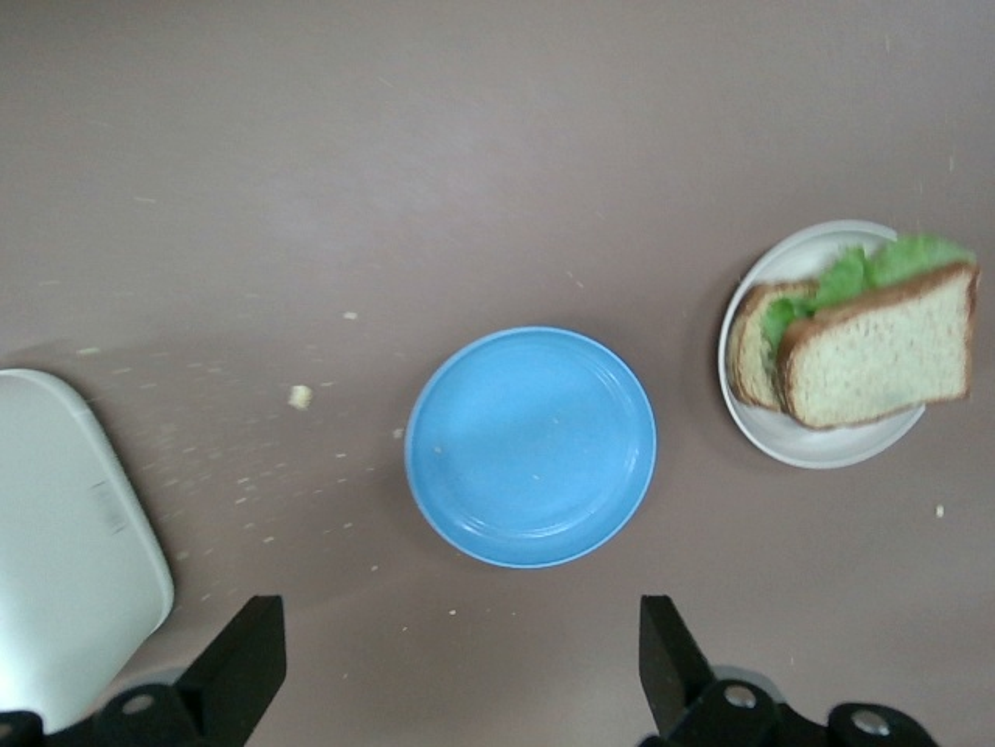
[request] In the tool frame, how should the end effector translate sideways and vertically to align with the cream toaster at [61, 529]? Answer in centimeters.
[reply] 27.0 centimeters to the left, then 5.2 centimeters down
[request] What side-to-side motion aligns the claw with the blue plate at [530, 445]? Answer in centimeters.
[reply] 3.3 centimeters to the right
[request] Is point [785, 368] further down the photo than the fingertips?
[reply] No
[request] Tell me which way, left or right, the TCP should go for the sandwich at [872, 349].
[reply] Right
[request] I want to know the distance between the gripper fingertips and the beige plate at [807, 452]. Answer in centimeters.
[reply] 43.9 centimeters
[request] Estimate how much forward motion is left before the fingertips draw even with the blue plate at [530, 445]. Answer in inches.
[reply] 12.9 inches
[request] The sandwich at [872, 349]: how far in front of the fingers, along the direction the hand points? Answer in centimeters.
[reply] 28.1 centimeters
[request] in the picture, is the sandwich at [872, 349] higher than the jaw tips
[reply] Yes
